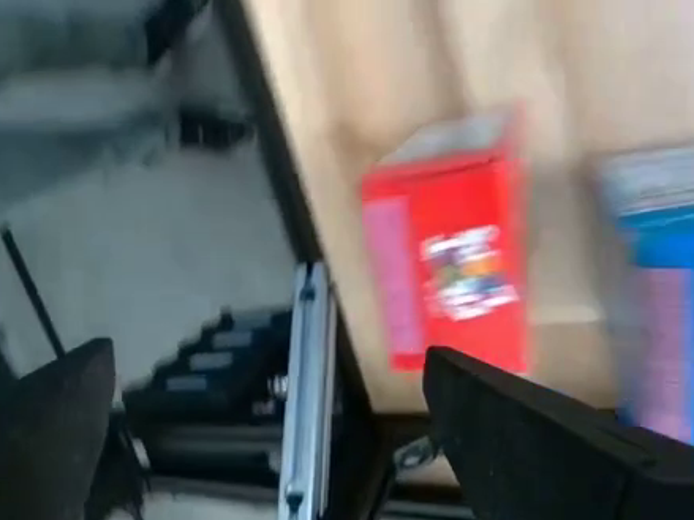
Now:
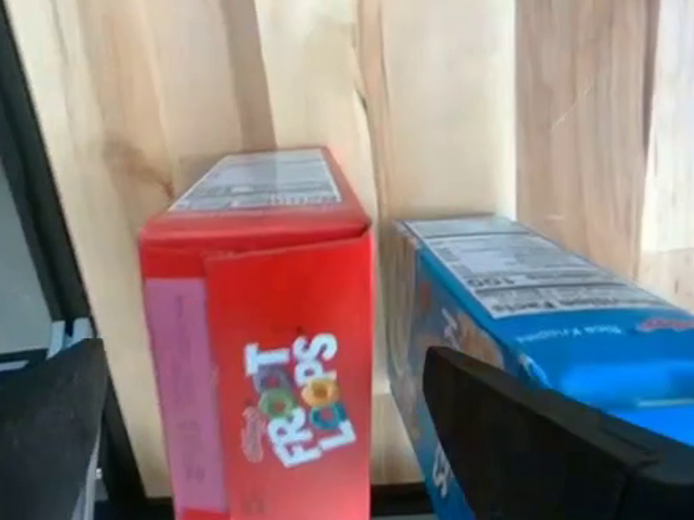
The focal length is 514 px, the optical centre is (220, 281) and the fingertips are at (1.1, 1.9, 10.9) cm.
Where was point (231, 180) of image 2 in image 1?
[426, 139]
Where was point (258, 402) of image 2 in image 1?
[436, 276]
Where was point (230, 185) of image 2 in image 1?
[424, 142]
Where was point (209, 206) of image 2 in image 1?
[402, 156]
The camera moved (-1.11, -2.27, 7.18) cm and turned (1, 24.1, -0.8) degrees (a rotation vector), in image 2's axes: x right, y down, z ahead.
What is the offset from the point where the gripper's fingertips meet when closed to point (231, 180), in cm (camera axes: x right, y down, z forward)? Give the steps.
Match in image 1: (426, 139)
Lens distortion: small
With the camera's turn undone = (426, 139) rotated by (-1, -24.1, 0.8) degrees = (201, 160)
Parallax in x = 201 - 231 = -30 px
Pixels from centre = 201 - 220 = -19 px
Depth = (focal length × move right - pixels from centre × move ahead) / parallax = (514 × (-1.11) - (-19) × 7.18) / (-30) = (-570.54 - (-136.42)) / (-30) = -434.12 / (-30) = 14.5 cm
Right of the camera = (x - centre x) × depth / focal length = (231 - 220) × 14.5 / 514 = 0.3 cm
Down from the camera = (y - centre y) × depth / focal length = (180 - 281) × 14.5 / 514 = -2.8 cm
Offset = (right, down, depth) - fingertips = (0.3, -2.8, 14.5) - (1.1, 1.9, 10.9) = (-0.8, -4.7, 3.6) cm
If I closed now, would that point be between the fingertips? no
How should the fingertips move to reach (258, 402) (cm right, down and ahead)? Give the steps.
Match in image 1: (436, 276)
Lens distortion: small
With the camera's turn undone = (436, 276) rotated by (-1, -24.1, 0.8) degrees = (208, 286)
Parallax in y = 286 - 402 = -116 px
Pixels from centre = 286 - 281 = 5 px
Depth = (focal length × move down - pixels from centre × move ahead) / parallax = (514 × (-2.27) - 5 × 7.18) / (-116) = (-1166.78 - 35.9) / (-116) = -1202.68 / (-116) = 10.4 cm
Right of the camera = (x - centre x) × depth / focal length = (258 - 220) × 10.4 / 514 = 0.8 cm
Down from the camera = (y - centre y) × depth / focal length = (402 - 281) × 10.4 / 514 = 2.4 cm
Offset = (right, down, depth) - fingertips = (0.8, 2.4, 10.4) - (1.1, 1.9, 10.9) = (-0.3, 0.5, -0.5) cm
If I closed now, would that point be between the fingertips? yes
